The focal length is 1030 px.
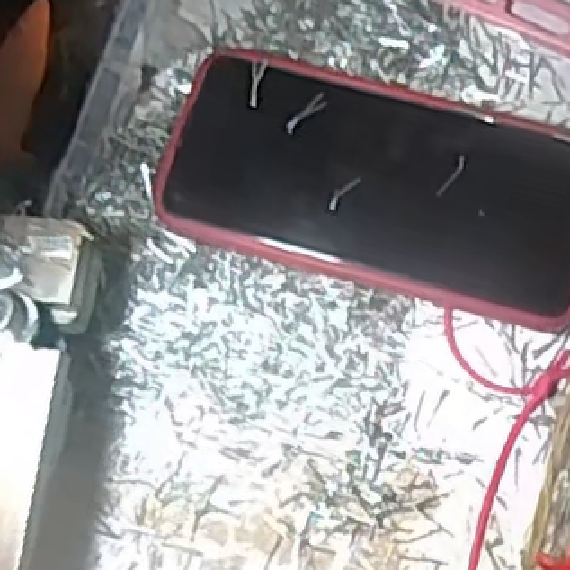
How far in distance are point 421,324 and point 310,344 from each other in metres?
0.042

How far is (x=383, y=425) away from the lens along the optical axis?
0.369 metres

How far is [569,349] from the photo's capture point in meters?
0.371

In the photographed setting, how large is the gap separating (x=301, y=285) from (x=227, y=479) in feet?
0.250

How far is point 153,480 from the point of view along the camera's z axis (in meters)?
0.367

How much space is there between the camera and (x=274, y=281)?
0.384m

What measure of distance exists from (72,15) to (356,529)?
0.240 metres

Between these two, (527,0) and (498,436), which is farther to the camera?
(527,0)

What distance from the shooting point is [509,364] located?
1.224 feet

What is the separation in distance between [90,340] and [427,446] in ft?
0.420

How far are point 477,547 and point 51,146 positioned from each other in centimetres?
21.5

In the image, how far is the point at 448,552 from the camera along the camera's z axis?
35.1cm

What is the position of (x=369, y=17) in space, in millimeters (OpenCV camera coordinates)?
(35, -108, 424)

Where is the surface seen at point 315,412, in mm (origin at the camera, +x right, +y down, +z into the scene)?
(11, 46, 371)

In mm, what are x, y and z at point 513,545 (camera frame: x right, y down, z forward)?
(80, 91, 350)

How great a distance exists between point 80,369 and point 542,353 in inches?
6.64

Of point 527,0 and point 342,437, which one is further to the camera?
point 527,0

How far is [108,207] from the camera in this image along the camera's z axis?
0.389 metres

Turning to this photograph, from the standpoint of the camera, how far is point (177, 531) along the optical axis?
361mm

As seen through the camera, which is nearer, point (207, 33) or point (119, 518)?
point (119, 518)

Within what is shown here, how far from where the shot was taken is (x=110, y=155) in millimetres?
403
